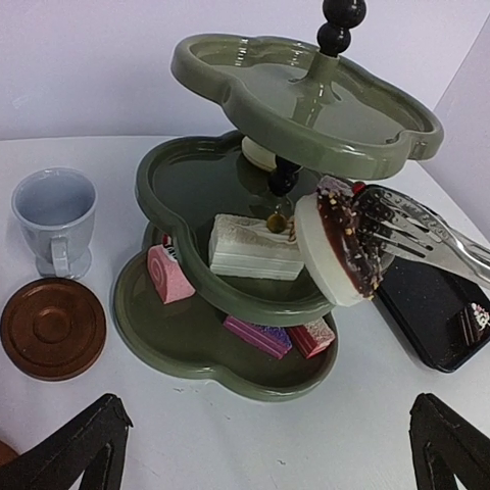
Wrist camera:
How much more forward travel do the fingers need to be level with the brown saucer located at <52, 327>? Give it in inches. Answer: About 6.1 inches.
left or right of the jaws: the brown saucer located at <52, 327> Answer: Should be left.
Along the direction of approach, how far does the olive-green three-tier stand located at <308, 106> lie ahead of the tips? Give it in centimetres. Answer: I'd say 16.7 centimetres.
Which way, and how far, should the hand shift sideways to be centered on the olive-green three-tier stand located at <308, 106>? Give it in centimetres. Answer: My estimate is 2.4 centimetres right.
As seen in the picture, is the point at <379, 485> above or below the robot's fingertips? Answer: The point at <379, 485> appears below the robot's fingertips in the picture.
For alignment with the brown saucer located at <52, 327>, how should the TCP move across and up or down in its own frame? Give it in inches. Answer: Go 8.2 inches left and 4.3 inches down.
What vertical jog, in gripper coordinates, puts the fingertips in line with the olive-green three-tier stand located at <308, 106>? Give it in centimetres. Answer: Move the gripper 7.4 centimetres up.
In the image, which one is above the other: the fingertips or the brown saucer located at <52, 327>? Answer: The brown saucer located at <52, 327> appears above the fingertips in the image.
